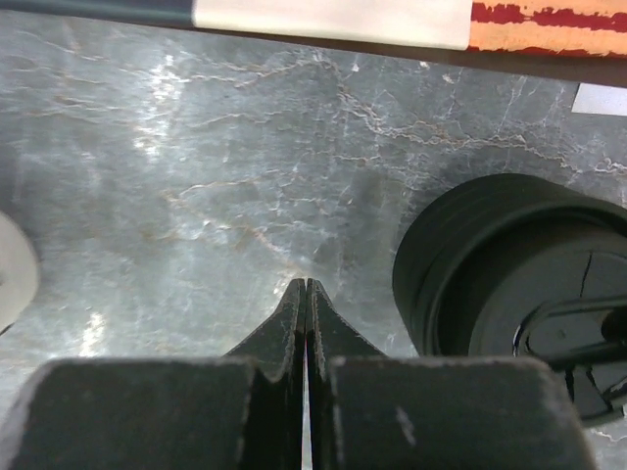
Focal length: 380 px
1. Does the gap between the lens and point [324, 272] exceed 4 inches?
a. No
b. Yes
b
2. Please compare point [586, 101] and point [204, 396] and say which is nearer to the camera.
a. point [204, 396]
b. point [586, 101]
a
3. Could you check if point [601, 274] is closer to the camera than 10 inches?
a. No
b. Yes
b
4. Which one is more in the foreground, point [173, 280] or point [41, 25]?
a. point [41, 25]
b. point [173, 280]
a
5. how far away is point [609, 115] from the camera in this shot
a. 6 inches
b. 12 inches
a
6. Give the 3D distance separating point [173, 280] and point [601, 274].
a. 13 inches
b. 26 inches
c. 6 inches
c
